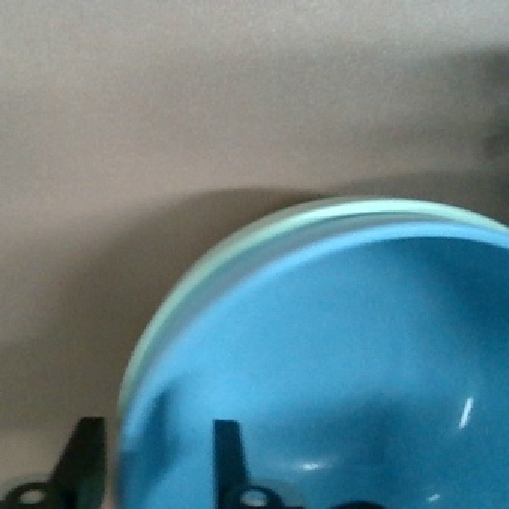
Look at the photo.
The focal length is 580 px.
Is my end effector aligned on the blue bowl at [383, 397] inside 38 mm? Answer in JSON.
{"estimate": false}

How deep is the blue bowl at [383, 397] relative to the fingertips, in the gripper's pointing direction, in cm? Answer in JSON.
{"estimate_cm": 3.5}

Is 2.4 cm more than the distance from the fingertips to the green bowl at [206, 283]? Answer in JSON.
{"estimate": false}

